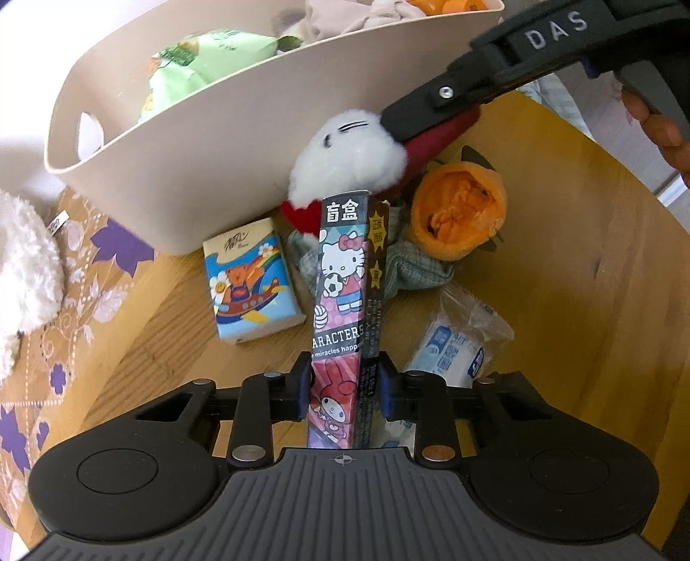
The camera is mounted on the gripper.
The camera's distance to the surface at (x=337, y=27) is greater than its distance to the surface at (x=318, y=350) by 6 cm.
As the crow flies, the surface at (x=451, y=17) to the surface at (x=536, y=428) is 18 cm.
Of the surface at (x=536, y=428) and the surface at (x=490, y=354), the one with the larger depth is the surface at (x=490, y=354).
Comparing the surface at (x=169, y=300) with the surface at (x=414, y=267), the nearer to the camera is the surface at (x=414, y=267).
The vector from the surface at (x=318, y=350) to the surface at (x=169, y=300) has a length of 13 cm.
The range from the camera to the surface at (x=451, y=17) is 12 cm.
